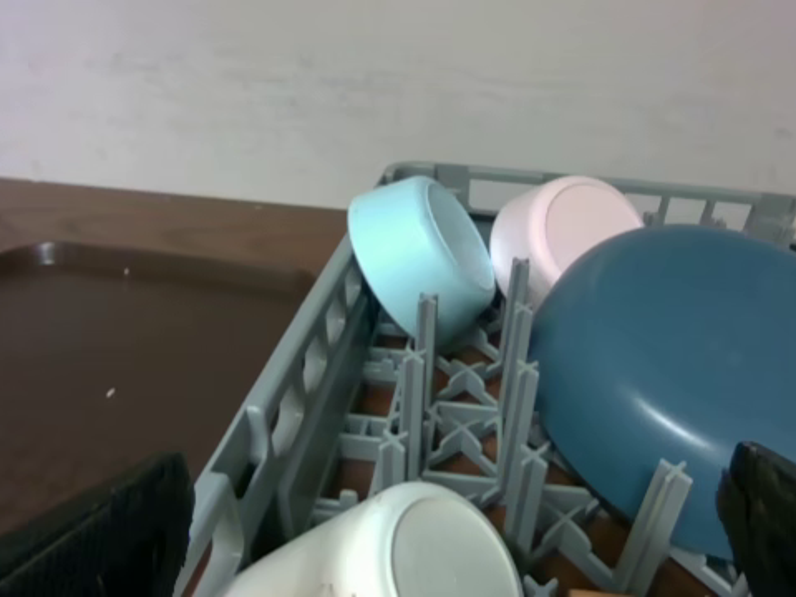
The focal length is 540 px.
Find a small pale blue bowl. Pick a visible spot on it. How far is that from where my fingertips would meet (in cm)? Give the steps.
Where the fingertips would meet: at (446, 493), depth ~ 9.5 cm
Small pale blue bowl: at (422, 254), depth ~ 32.0 cm
Ahead = object depth - fingertip depth = 32.0 - 9.5 = 22.5 cm
Right of the fingertips ~ -1.5 cm
Down from the fingertips ~ -5.9 cm
Straight-line distance = sqrt(ahead**2 + right**2 + down**2) = sqrt(22.5**2 + (-1.5)**2 + (-5.9)**2) = 23.3 cm
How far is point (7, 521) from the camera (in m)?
0.26
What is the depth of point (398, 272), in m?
0.32
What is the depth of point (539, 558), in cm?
25.4
